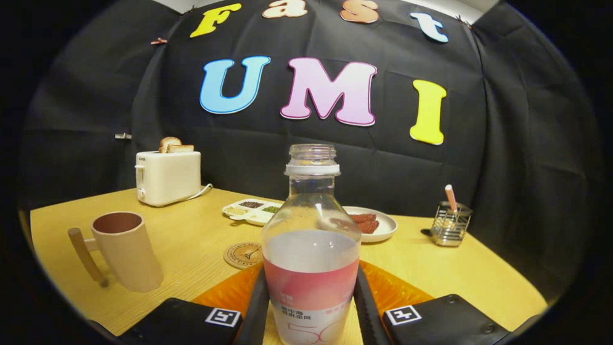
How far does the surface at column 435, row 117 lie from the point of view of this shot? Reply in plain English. The camera is separated from the surface at column 435, row 117 by 650 millimetres.
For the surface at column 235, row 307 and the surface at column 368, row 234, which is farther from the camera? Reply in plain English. Of the surface at column 235, row 307 and the surface at column 368, row 234, the one farther from the camera is the surface at column 368, row 234.
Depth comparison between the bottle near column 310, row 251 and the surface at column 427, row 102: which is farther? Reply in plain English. For the bottle near column 310, row 251 versus the surface at column 427, row 102, the deeper object is the surface at column 427, row 102.
